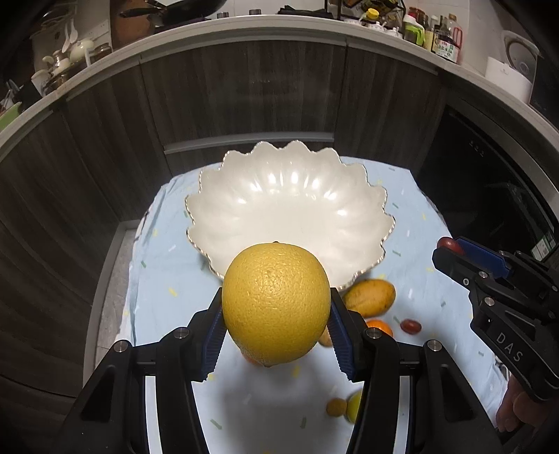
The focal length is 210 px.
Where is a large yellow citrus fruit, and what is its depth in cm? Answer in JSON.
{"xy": [276, 287], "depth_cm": 8.2}
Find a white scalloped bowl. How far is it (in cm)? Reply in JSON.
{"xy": [293, 194], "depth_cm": 37.0}
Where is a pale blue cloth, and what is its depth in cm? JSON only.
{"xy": [261, 409], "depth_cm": 17.8}
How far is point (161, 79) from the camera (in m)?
0.422
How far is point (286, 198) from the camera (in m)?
0.364
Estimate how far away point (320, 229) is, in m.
0.324
